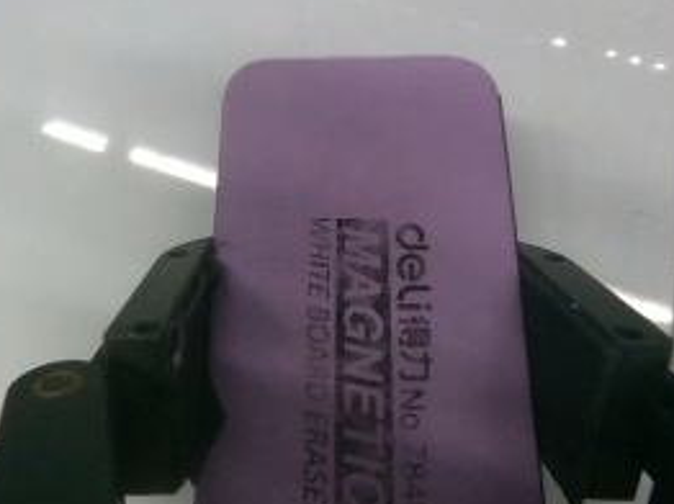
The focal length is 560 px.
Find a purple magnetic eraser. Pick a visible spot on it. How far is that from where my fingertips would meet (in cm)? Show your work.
Where the fingertips would meet: pixel (347, 286), depth ≈ 11.2 cm
Purple magnetic eraser: pixel (374, 461), depth ≈ 7.8 cm
Ahead = object depth − fingertip depth = 7.8 − 11.2 = -3.4 cm
Right of the fingertips ≈ 0.1 cm
Down from the fingertips ≈ 2.3 cm
Straight-line distance = √(ahead² + right² + down²) = √((-3.4)² + 0.1² + 2.3²) = 4.1 cm
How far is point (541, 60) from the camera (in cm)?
13.7
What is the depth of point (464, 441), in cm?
7.8
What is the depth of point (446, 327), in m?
0.082
